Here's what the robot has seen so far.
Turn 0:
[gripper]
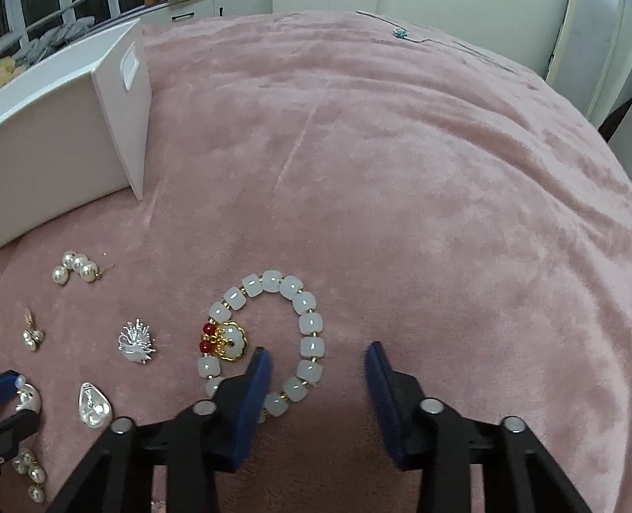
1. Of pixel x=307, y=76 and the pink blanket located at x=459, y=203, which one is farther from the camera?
pixel x=307, y=76
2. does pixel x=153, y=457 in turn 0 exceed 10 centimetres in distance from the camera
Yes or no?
no
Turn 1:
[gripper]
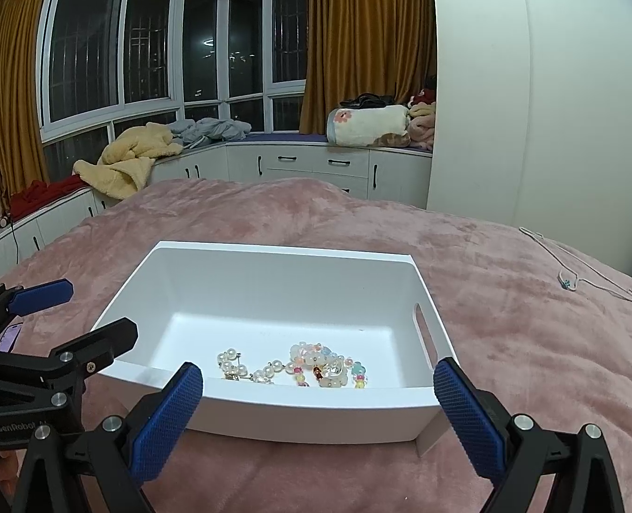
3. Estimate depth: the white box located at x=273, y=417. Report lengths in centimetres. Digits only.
17.2
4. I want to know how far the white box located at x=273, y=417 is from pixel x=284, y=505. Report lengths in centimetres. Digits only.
8.3
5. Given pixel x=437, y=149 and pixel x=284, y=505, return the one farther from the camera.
pixel x=437, y=149
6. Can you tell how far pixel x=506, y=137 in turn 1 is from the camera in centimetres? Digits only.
86.5
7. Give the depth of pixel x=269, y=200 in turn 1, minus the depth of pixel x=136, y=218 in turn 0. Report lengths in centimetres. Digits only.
43.4
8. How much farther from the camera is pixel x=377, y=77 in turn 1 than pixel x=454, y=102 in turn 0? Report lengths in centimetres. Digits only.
147.5
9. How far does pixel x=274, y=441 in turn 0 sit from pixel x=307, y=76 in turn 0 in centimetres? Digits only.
29.4
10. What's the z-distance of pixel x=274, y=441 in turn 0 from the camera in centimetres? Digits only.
9.5
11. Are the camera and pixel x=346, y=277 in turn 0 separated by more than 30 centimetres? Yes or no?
no
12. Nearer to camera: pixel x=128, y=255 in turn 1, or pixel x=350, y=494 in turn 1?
pixel x=350, y=494 in turn 1
